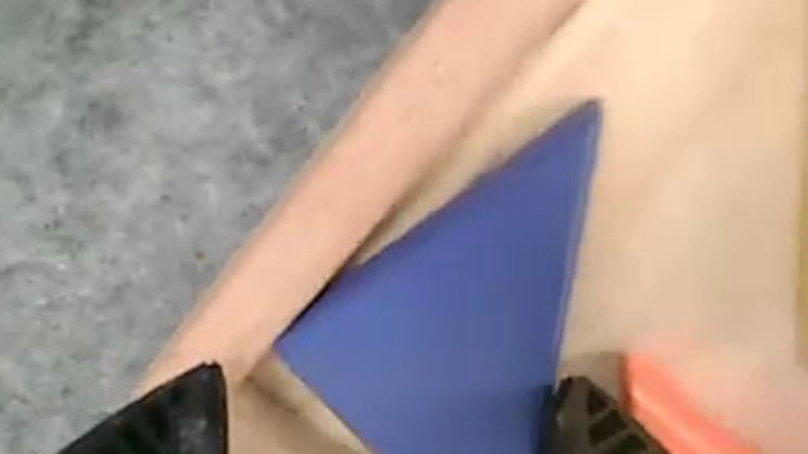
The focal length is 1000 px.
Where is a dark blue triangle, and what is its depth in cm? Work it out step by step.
Pixel: (430, 344)
Edge pixels: (318, 300), (559, 345)
Apparent span = √((559 - 318)² + (345 - 300)²) = 245 px
Actual span ≈ 3.1 cm
Depth = focal length · actual span / apparent span = 1000 · 3.1 / 245 = 12.7 cm
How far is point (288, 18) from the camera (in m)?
0.118
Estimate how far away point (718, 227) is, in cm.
12.1
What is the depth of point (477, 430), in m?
0.130
